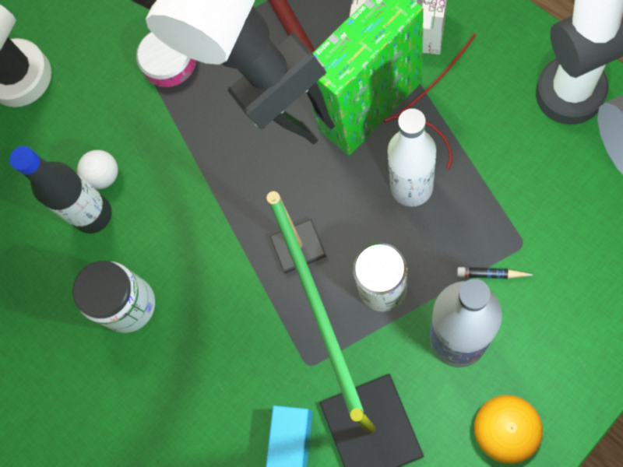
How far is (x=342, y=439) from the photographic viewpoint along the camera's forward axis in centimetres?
107.8

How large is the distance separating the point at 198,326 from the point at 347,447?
0.263 meters

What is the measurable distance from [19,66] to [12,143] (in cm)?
11.8

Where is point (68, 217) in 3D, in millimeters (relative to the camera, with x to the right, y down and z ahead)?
(-330, -22, 1134)

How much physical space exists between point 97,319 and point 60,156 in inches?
11.97

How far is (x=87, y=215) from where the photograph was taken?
3.778 ft

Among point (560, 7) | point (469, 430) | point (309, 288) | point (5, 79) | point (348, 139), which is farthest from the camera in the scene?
point (560, 7)

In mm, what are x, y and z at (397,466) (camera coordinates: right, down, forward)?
(110, 298, 1062)

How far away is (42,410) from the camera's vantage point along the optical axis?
1.150m

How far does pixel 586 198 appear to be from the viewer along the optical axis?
1.143 m

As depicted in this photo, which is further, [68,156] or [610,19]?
[68,156]

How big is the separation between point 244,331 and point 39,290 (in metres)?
0.307

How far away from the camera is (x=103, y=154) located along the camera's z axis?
1192 mm

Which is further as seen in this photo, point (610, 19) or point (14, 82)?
point (14, 82)

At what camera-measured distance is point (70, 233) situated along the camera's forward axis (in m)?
1.217

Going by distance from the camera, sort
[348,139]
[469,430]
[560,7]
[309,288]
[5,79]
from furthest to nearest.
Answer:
[560,7] → [5,79] → [348,139] → [469,430] → [309,288]

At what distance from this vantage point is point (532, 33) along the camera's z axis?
3.999 feet

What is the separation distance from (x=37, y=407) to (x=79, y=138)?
0.399 metres

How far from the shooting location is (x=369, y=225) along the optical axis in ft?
3.831

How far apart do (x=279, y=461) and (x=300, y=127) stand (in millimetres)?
421

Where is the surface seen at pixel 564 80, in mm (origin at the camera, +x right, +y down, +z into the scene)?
(336, -203, 1104)

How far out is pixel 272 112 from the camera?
0.874m

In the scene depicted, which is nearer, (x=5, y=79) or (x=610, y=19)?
(x=610, y=19)
